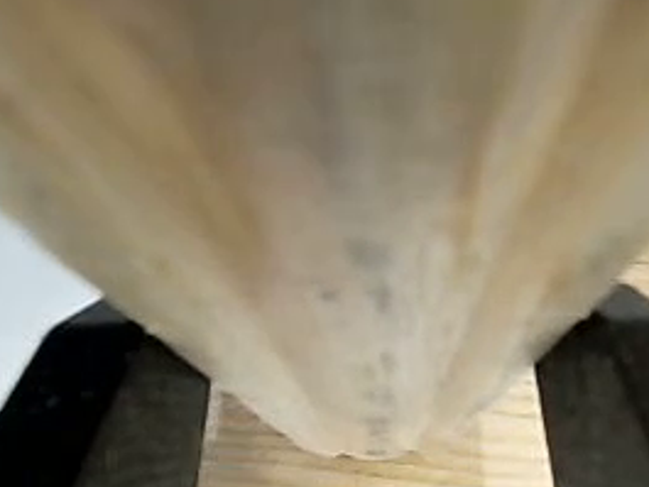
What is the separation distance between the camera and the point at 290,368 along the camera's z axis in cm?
7.6

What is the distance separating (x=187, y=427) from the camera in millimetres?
83

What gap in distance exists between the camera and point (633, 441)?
6.2 cm

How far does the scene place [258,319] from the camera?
69 millimetres

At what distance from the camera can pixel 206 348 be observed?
0.078m

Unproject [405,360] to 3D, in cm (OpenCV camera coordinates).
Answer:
(0.8, 1.2, 7.3)

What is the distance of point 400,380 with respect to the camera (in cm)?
7.7

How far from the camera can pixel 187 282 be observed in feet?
0.216

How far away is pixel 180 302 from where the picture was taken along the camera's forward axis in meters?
0.069

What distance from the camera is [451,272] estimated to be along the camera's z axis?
62 mm
